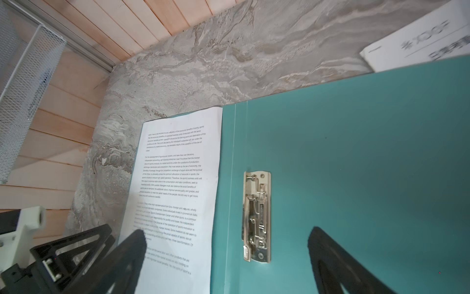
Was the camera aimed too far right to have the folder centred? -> no
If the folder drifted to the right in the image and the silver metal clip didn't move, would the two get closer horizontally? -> no
